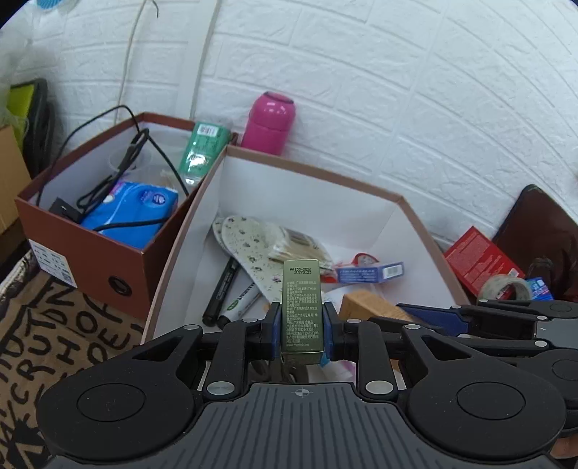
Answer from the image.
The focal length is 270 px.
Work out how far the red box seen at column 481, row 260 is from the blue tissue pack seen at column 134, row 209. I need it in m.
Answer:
0.500 metres
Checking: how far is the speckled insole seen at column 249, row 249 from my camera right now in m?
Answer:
0.314 metres
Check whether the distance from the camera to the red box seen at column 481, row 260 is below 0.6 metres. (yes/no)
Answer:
Yes
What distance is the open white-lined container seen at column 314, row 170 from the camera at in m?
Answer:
0.343 metres
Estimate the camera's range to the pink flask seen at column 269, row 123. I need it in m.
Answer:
0.333 metres
